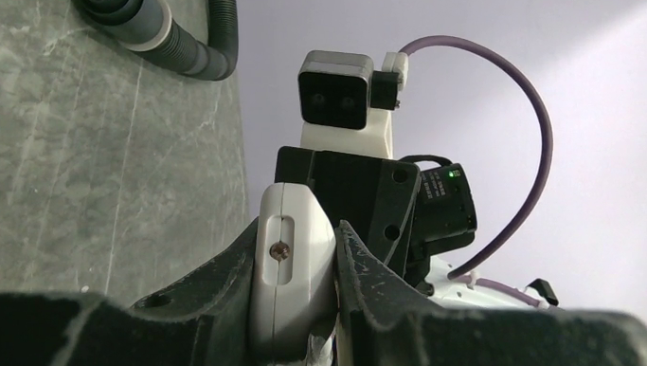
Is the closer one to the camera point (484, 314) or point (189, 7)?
point (484, 314)

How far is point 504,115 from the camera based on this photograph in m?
0.834

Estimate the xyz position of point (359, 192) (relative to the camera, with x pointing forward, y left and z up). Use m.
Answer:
(0.231, -0.020, -0.005)

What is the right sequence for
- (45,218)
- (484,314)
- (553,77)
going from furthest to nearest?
(553,77) → (45,218) → (484,314)

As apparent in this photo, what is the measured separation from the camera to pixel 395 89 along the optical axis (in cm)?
23.8

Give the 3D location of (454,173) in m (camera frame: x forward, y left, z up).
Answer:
(0.314, -0.100, 0.007)

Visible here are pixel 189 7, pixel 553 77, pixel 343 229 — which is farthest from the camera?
pixel 553 77

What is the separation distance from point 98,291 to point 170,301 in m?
0.284

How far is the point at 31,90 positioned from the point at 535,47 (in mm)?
888

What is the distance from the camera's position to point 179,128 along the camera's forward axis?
1.654 feet

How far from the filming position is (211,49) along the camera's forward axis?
0.519 m

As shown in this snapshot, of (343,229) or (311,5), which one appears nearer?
(343,229)

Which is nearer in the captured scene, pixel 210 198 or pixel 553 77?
pixel 210 198

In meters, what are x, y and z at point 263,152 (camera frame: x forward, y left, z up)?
(0.852, 0.124, 0.064)

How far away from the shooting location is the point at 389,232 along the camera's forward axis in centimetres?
22.0

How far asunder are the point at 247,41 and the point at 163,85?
0.445m

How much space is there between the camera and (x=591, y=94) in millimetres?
843

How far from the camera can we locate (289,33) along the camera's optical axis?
86.9cm

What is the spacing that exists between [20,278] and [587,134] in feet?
3.151

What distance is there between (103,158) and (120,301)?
0.119m

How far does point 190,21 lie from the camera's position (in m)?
0.589

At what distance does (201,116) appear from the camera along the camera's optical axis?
0.588m

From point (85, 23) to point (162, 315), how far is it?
350 millimetres
